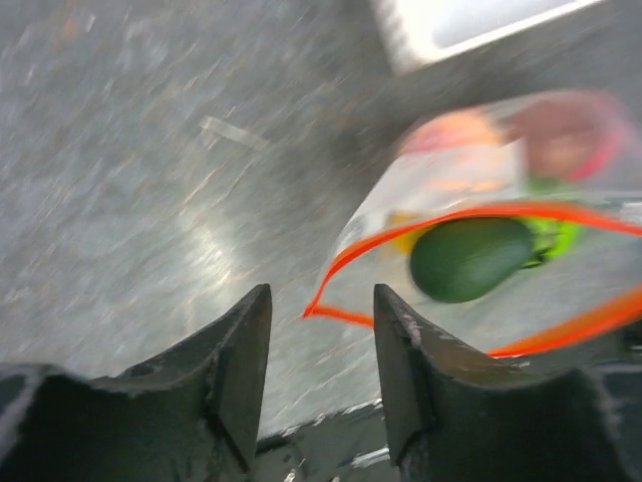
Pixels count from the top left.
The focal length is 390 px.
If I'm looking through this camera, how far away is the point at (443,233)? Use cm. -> Around 27.0 cm.
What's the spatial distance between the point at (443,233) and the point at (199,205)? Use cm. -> Looks like 23.2 cm.
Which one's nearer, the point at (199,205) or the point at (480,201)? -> the point at (480,201)
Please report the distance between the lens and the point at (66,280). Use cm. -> The camera is 36.9 cm from the point at (66,280).
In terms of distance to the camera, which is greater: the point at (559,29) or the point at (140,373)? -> It would be the point at (559,29).
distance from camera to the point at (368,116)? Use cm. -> The camera is 38.8 cm from the point at (368,116).
